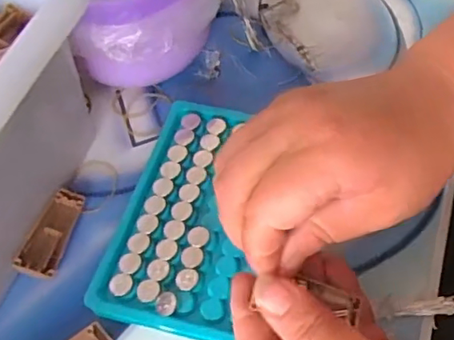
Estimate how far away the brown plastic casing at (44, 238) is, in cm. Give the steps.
Endpoints: (72, 191), (30, 275)
Real size ≈ 5.3 cm
Apparent size = √((72 − 30)² + (275 − 191)²) = 94 px
Focal length ≈ 550 px
Distance from the camera = focal length × real size / apparent size = 550 × 5.3 / 94 = 31.0 cm
